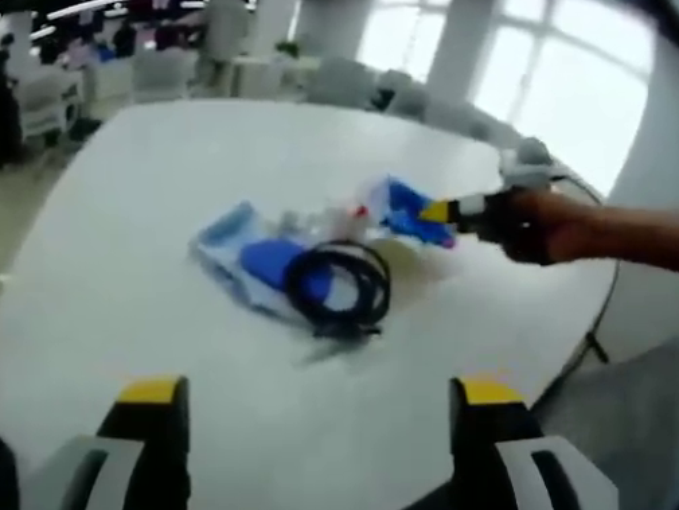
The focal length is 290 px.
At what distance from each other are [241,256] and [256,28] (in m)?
5.530

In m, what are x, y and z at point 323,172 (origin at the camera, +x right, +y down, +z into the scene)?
(-0.030, -0.161, 0.544)

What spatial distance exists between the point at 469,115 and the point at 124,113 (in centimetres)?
192.5

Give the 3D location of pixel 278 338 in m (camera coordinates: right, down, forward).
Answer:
(-0.055, 0.077, 0.252)

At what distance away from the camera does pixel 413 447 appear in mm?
198

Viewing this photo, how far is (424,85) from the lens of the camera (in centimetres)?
283.3

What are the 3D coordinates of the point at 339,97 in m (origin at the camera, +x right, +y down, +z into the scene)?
(0.023, -1.342, 2.184)

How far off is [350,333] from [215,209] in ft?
0.825

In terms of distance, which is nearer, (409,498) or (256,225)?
(409,498)

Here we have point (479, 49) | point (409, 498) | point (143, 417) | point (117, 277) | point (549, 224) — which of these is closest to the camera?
point (143, 417)

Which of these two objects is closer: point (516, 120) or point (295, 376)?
point (295, 376)

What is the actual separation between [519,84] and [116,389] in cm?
303.1

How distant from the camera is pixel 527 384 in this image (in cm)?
27.4

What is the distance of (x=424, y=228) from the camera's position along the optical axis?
352 mm

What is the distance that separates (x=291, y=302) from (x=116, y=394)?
18.2 cm

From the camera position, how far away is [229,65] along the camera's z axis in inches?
81.72

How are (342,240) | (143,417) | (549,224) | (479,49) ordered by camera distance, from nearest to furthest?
(143,417)
(549,224)
(342,240)
(479,49)

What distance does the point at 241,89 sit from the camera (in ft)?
8.188

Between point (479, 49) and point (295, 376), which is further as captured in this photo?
point (479, 49)

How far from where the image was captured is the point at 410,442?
20.2 cm

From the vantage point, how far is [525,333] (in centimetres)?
34.4

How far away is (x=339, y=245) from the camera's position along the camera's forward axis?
349 millimetres

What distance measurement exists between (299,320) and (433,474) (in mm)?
194
